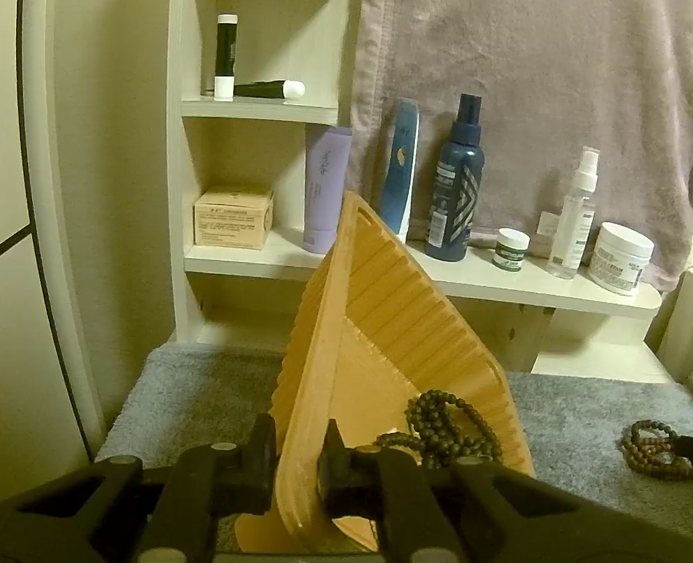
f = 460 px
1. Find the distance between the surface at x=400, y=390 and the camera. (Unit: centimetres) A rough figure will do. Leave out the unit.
34
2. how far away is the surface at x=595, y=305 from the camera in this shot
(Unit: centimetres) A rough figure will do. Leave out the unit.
40
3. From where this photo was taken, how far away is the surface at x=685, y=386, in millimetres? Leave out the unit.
453
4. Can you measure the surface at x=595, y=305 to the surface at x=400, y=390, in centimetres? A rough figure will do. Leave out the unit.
22
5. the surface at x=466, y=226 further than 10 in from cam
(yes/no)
Yes.
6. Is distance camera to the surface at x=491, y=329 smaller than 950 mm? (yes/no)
Yes.
